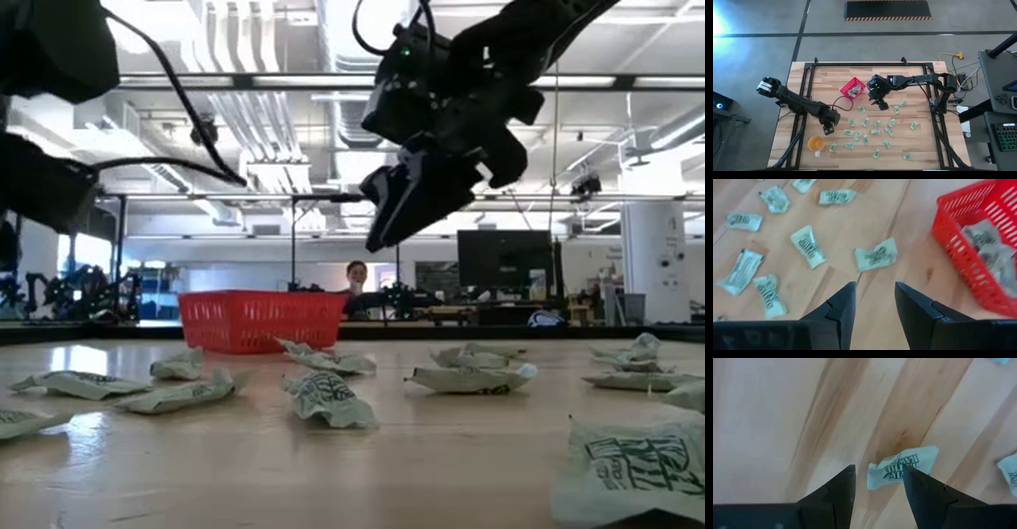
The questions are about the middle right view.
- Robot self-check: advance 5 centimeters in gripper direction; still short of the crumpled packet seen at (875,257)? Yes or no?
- Yes
